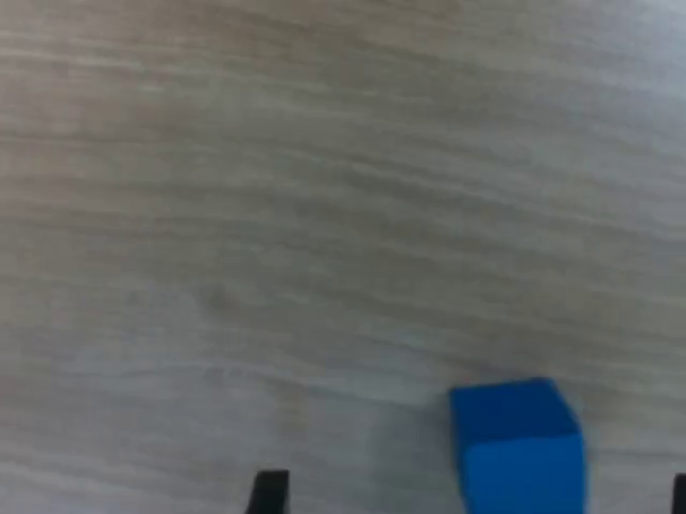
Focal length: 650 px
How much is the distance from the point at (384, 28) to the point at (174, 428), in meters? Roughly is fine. 0.11 m
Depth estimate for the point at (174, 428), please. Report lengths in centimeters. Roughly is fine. 17 cm
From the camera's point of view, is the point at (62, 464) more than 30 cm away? no
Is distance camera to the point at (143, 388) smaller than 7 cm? no
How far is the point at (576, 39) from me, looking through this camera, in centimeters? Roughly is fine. 14 cm
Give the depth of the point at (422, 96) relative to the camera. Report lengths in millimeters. 145 mm
